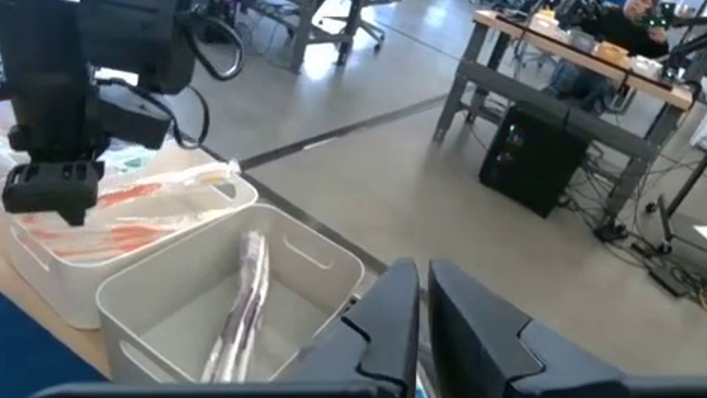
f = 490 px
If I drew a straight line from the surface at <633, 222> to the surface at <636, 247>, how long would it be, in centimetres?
My estimate is 26.7 cm.
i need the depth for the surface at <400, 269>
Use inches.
It's 3.9 in away.
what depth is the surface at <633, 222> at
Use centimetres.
Roughly 289.5 cm from the viewpoint.
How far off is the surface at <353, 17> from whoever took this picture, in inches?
It's about 144.3 in away.
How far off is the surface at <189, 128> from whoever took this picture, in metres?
Its depth is about 2.431 m.
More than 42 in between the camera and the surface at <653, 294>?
Yes
